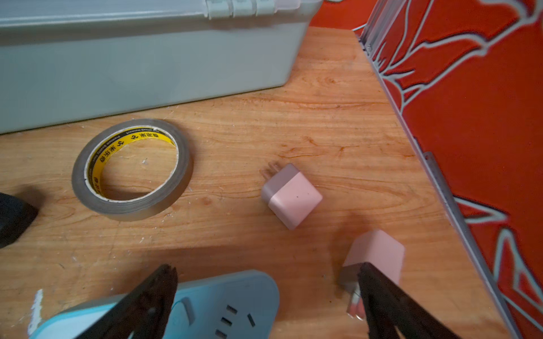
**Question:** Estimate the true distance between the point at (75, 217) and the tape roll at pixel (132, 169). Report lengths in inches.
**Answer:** 2.2 inches

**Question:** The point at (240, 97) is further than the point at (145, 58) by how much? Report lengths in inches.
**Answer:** 3.5 inches

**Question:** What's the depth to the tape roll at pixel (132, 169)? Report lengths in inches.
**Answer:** 7.6 inches

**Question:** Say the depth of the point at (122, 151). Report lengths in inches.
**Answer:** 7.9 inches

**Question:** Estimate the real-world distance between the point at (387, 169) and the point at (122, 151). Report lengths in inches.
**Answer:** 11.9 inches

